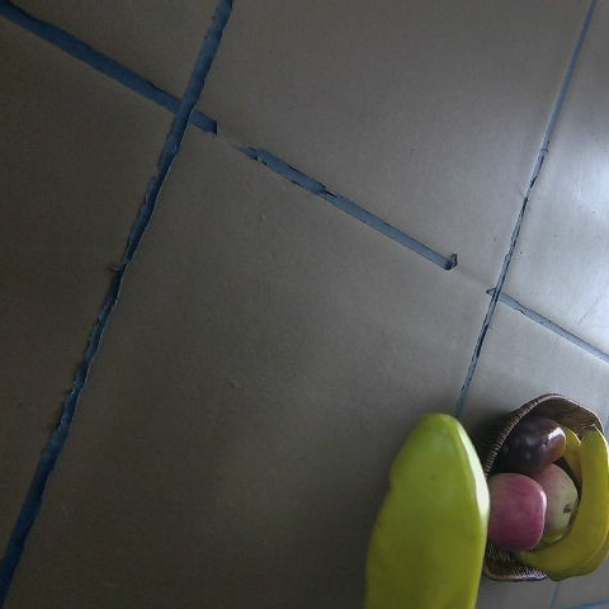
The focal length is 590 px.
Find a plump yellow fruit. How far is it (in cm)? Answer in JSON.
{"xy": [565, 557], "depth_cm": 66.8}
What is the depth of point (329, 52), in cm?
44.9
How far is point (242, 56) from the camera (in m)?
0.401
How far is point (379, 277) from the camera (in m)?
0.527
